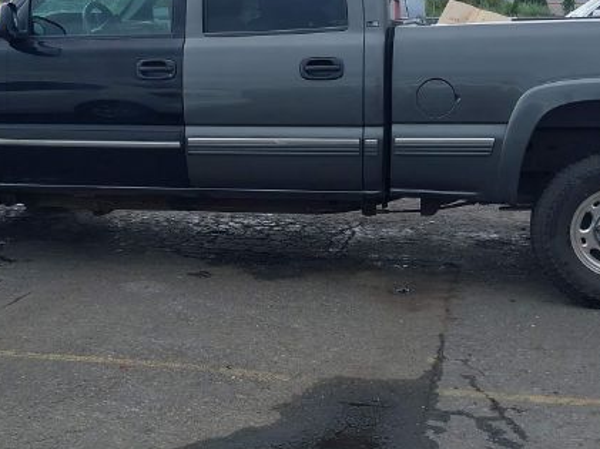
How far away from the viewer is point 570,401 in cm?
422

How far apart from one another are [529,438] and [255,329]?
1.68 meters

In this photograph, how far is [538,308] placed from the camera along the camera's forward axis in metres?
5.47

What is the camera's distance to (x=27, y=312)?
5.40m

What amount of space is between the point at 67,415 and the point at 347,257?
2.82m

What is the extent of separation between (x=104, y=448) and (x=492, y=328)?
2.20 metres

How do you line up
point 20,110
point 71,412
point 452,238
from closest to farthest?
point 71,412 → point 20,110 → point 452,238

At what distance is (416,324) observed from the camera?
17.1ft

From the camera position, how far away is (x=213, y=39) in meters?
5.57

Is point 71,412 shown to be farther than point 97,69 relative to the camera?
No

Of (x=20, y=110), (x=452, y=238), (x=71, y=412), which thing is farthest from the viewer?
(x=452, y=238)

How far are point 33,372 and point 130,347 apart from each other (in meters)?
0.51

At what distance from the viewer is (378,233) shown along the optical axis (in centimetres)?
724

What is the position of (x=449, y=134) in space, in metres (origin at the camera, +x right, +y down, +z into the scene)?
(0.80, -0.48, 5.31)

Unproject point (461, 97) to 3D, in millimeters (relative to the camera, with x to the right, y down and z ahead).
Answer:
(859, -678, 5271)

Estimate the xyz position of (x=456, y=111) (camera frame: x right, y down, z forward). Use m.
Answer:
(0.84, -0.60, 5.29)

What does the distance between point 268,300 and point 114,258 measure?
1415 millimetres

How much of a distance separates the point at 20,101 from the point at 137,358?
1979 mm

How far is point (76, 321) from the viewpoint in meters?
5.25

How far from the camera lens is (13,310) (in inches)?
214

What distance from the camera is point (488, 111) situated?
17.3ft

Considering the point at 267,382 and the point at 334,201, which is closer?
the point at 267,382

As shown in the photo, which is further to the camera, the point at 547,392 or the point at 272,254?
the point at 272,254
